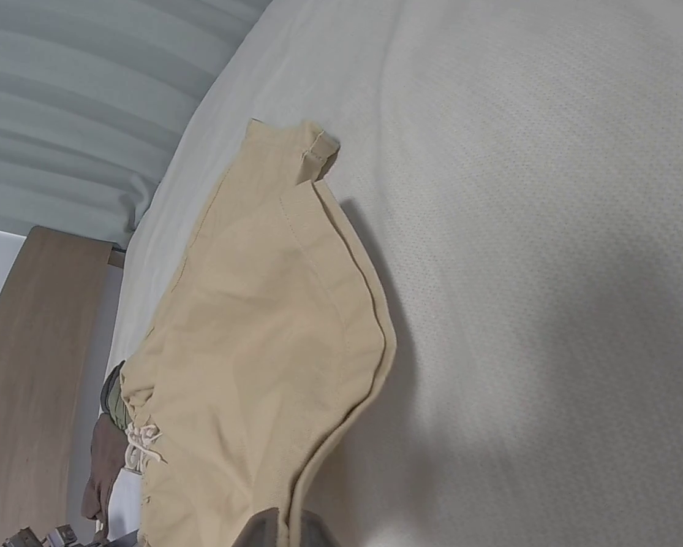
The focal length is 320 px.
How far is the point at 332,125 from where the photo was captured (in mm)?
246

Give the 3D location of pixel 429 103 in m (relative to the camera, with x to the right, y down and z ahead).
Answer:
(0.050, -0.094, 0.171)

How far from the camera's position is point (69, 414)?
717mm

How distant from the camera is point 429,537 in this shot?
9.5 cm

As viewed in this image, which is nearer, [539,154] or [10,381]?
[539,154]

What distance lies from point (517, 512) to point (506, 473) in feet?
0.045

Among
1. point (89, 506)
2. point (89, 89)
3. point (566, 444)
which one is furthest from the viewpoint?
point (89, 89)

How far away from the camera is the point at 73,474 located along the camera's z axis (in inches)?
24.21

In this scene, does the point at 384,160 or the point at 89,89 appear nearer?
the point at 384,160

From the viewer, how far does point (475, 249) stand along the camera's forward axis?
12.8 centimetres

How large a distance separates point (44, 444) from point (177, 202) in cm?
85.3

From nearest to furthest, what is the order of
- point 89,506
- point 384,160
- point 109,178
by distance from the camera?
point 384,160
point 89,506
point 109,178

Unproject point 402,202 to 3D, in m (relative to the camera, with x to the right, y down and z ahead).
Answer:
(0.031, -0.036, 0.165)

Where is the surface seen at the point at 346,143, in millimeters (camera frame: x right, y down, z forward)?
(5, -89, 219)

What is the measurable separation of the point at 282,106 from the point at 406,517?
39.4 cm

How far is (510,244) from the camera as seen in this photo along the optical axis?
4.61 inches

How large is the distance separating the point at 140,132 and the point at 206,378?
1198 mm

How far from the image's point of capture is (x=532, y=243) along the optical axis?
0.112m

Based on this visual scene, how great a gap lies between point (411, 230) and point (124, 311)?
0.987 meters

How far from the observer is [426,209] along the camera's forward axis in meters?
0.153

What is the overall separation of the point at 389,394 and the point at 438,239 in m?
0.071

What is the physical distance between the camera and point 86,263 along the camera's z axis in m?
1.108

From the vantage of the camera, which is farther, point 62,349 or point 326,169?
point 62,349
